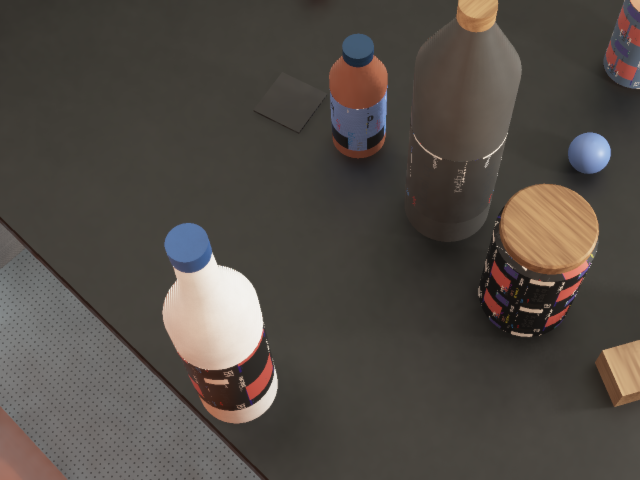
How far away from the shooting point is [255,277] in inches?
38.09

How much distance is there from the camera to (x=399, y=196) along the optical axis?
100.4 cm

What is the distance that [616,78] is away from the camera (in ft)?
3.437

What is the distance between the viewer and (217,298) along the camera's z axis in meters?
0.703

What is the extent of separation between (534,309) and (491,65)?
0.236m

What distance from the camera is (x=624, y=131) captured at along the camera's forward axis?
1029mm

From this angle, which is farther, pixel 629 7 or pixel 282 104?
pixel 282 104

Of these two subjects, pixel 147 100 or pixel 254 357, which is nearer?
pixel 254 357

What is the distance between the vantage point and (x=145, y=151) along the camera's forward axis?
1.043 m

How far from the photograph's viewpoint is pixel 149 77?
1088 millimetres

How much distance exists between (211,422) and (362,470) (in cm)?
14.9

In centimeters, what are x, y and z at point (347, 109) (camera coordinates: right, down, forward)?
(2.7, -13.0, 95.0)

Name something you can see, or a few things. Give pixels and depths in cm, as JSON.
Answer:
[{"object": "jar", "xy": [537, 259], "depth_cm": 79.5}, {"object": "bottle", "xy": [358, 98], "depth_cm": 93.2}]

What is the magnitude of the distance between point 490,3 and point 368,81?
220 mm

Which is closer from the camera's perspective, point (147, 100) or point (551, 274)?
point (551, 274)

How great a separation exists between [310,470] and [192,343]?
8.54 inches

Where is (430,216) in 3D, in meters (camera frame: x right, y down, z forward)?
(0.109, -0.023, 0.940)

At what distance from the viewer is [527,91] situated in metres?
1.058
